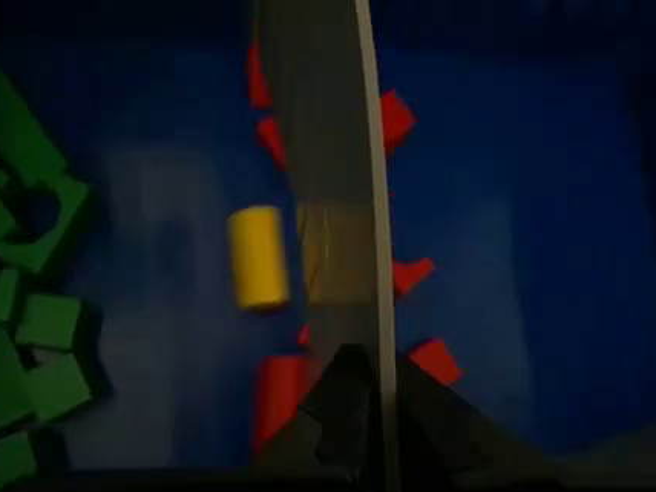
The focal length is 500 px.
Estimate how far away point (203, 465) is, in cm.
29.8
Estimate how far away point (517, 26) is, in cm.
34.3
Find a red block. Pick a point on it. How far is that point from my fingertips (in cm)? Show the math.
Where the fingertips would meet: at (375, 362), depth ≈ 10.9 cm
Red block: at (432, 347), depth ≈ 31.5 cm
Forward = object depth − fingertip depth = 31.5 − 10.9 = 20.6 cm
Right of the fingertips ≈ 5.6 cm
Down from the fingertips ≈ 2.6 cm
Distance = √(forward² + right² + down²) = √(20.6² + 5.6² + 2.6²) = 21.5 cm
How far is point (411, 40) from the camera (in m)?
0.354
